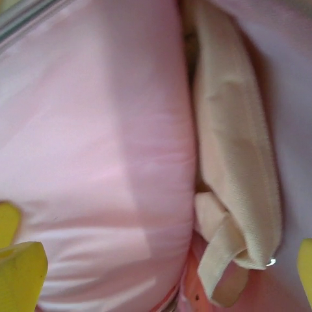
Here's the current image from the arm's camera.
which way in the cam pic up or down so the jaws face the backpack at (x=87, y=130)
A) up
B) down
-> A)
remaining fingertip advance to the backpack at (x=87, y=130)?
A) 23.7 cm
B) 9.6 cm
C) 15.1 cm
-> B)
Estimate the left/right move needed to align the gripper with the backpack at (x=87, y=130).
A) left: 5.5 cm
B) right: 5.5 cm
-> A)
